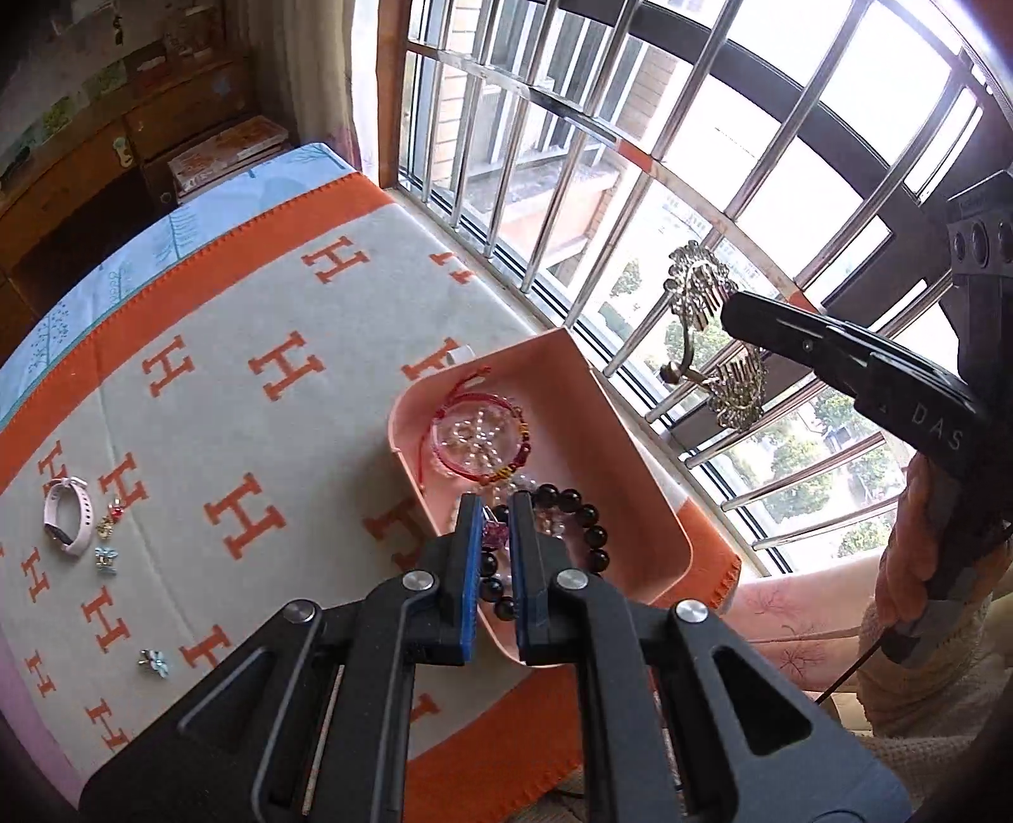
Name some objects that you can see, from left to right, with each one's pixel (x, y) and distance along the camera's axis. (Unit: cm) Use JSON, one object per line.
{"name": "red beaded bracelet", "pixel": [454, 397], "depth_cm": 26.7}
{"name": "black bead bracelet", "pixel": [547, 497], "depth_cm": 24.5}
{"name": "pink plastic tray", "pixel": [579, 442], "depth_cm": 27.6}

